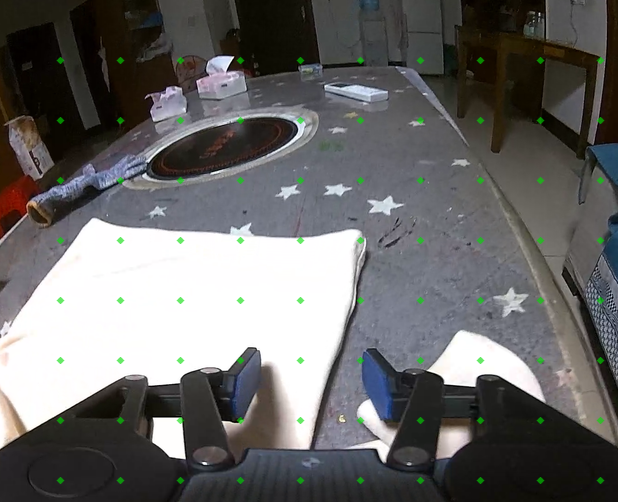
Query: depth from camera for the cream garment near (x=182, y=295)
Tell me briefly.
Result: 22.0 cm or so.
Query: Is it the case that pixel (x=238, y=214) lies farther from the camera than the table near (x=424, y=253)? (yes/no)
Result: yes
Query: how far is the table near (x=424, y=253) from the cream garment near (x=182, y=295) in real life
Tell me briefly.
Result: ~17.0 cm
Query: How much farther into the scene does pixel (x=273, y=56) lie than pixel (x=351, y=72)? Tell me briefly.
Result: by 335.8 cm
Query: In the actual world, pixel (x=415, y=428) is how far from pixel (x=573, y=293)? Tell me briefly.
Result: Around 126.2 cm, point to point.
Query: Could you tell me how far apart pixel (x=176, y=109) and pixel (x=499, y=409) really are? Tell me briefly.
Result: 82.4 cm
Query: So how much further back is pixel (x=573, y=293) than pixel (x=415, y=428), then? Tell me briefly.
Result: Pixel (x=573, y=293) sits 86.9 cm further back.
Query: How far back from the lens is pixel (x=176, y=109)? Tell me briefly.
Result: Around 71.1 cm.
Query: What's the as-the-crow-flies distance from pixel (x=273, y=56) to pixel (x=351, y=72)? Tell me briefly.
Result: Best guess: 406.1 cm.
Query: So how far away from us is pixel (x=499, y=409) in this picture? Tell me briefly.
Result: About 6.4 cm from the camera.
